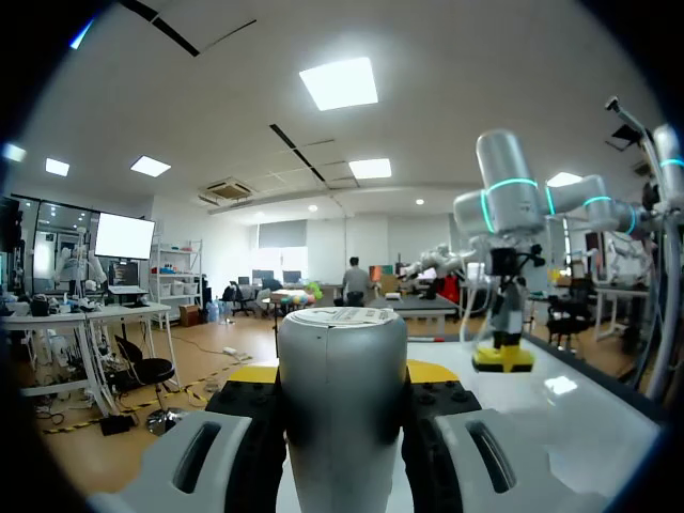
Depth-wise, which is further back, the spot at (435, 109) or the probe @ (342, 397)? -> Between the spot at (435, 109) and the probe @ (342, 397), the one lying at greater depth is the spot at (435, 109).
